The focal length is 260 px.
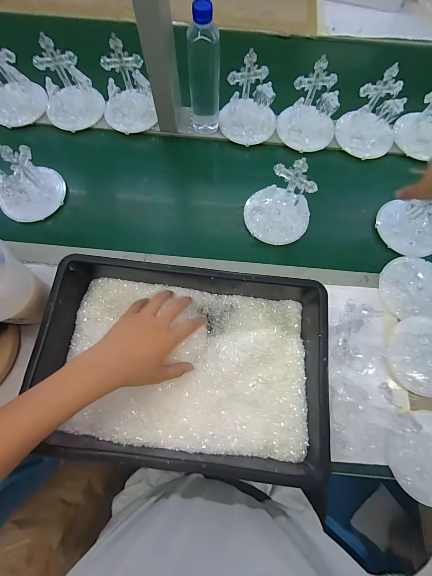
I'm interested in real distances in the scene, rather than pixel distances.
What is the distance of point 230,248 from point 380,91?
0.578 meters

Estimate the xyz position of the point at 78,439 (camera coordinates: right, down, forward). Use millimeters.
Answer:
(-198, 218, 379)

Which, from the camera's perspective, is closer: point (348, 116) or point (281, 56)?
point (348, 116)

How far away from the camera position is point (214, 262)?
1.668ft

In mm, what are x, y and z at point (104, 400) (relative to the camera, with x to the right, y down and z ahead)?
(-170, 170, 401)

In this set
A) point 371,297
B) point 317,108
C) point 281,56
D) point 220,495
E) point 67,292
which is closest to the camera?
point 220,495

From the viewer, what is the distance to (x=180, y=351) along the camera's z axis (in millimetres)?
399

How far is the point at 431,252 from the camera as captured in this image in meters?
0.521

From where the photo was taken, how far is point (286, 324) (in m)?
0.454

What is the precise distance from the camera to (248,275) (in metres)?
0.403

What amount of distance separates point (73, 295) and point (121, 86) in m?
0.491

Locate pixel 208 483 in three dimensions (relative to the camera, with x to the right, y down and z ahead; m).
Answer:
(-0.011, 0.292, 0.395)

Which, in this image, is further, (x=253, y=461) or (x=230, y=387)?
(x=230, y=387)

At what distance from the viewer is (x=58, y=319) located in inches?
15.66

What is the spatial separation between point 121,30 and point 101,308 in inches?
20.77

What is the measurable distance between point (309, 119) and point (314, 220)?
0.743 feet

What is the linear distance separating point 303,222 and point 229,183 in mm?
330

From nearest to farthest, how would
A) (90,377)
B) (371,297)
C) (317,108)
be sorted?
(90,377), (371,297), (317,108)

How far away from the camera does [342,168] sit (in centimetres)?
62.4

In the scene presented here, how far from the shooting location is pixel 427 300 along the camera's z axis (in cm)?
47.9

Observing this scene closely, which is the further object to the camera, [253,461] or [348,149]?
[348,149]

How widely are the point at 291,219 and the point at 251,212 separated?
0.081 metres

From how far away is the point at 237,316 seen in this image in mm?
465
